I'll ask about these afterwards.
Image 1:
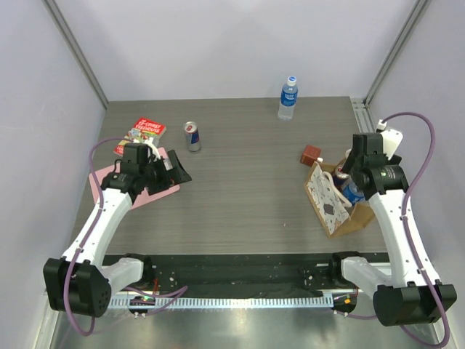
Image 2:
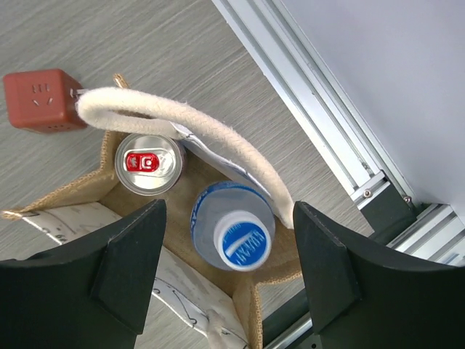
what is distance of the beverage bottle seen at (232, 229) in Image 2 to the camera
The depth is 154 mm.
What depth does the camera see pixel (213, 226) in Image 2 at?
Around 181 mm.
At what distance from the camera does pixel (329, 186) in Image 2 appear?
It's roughly 375 mm from the lens.
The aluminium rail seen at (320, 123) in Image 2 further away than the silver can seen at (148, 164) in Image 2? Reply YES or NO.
YES.
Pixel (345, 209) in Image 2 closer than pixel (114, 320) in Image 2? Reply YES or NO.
NO.
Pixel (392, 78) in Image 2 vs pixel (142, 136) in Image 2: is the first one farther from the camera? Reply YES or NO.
YES.
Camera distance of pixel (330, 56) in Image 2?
The camera is 391 mm from pixel (330, 56) in Image 2.
